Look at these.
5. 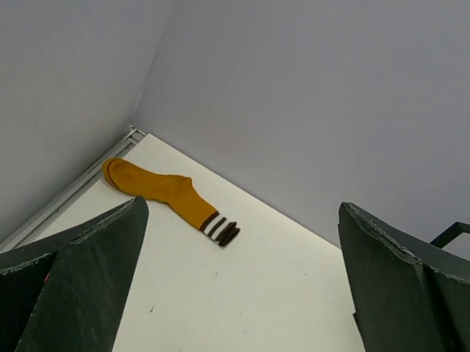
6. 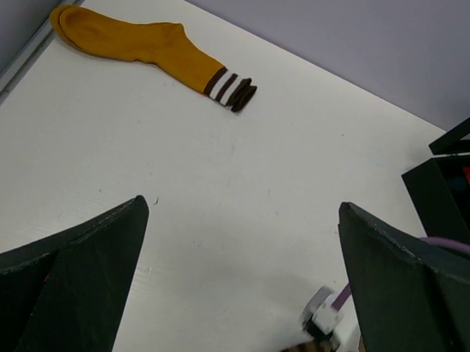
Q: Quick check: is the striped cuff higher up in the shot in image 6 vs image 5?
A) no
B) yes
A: B
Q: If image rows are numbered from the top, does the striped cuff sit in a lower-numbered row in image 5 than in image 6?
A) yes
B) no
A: B
